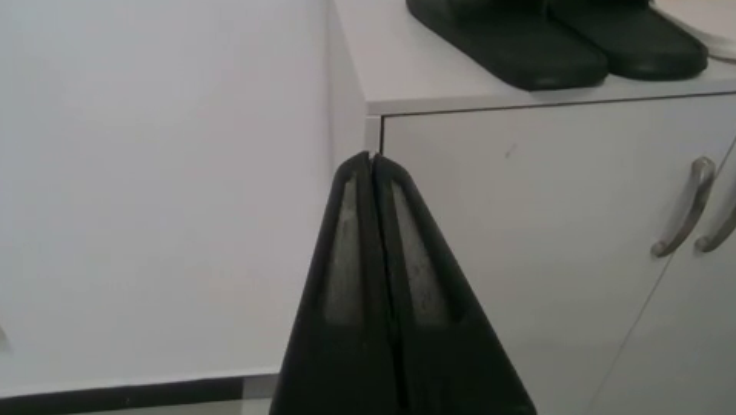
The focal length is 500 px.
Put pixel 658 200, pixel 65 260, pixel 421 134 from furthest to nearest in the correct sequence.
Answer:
pixel 65 260, pixel 658 200, pixel 421 134

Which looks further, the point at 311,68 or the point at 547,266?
the point at 311,68

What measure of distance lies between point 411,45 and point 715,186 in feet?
0.861

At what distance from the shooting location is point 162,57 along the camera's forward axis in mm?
564

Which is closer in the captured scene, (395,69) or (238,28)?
(395,69)

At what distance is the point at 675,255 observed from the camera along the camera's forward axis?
0.455 m

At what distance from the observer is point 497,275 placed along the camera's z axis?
1.390 ft

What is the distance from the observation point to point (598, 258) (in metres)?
0.436

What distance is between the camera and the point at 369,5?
1.462ft

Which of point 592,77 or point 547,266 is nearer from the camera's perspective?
point 592,77

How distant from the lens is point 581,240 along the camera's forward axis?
0.416m

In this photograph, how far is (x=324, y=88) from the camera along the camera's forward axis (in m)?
0.615

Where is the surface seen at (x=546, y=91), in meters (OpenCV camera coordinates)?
(0.109, -0.072, 0.315)

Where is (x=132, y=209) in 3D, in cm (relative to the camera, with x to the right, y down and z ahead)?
(-33.2, 0.3, 67.9)

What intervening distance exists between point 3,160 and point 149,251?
0.227 metres

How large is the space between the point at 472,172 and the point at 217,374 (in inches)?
30.36

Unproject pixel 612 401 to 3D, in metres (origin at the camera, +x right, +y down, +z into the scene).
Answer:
(0.292, 0.234, 0.626)

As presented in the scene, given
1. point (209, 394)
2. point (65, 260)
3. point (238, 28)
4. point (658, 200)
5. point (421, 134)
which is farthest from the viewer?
point (209, 394)

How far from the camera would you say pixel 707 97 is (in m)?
0.345

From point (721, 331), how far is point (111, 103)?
2.406 ft

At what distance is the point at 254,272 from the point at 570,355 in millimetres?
466

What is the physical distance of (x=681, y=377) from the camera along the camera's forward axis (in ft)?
2.005

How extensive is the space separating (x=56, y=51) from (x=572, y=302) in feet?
1.994
